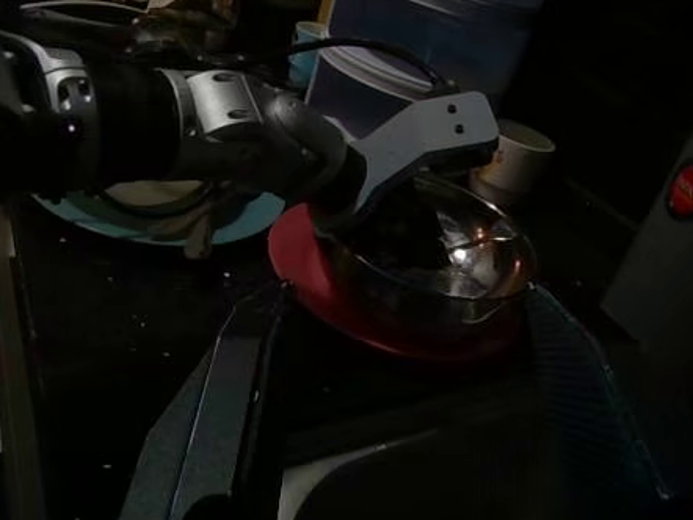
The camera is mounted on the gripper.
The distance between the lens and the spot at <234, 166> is 34.5 centimetres.
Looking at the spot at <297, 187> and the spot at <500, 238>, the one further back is the spot at <500, 238>.
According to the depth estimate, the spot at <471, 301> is 42.2 centimetres from the camera.
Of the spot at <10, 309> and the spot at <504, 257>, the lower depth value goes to the spot at <10, 309>.
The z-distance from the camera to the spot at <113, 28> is 84.8 centimetres.
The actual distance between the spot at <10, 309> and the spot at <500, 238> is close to 35.1 centimetres.
